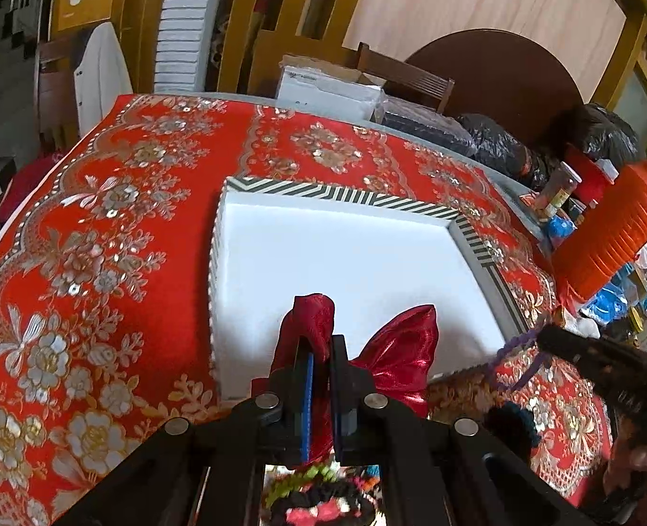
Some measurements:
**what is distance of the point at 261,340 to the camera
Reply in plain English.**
Its depth is about 22.4 cm.

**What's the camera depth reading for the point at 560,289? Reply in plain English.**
39.9 cm.

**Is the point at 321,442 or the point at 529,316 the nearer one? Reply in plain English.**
The closer one is the point at 321,442.

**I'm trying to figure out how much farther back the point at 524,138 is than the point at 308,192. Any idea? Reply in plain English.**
It's 77.9 cm deeper.

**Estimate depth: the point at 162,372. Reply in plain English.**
I'd say 18.3 cm.

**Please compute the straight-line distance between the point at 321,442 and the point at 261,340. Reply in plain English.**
Approximately 12.6 cm.

